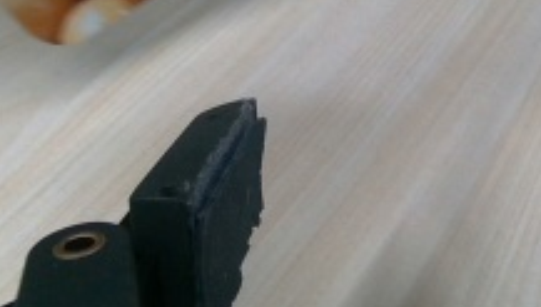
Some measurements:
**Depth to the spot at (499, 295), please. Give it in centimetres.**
approx. 14.0 cm

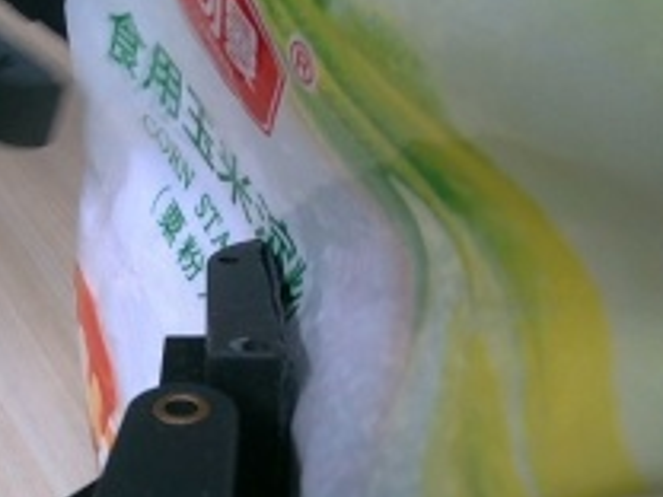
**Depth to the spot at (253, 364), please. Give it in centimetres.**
approx. 7.7 cm

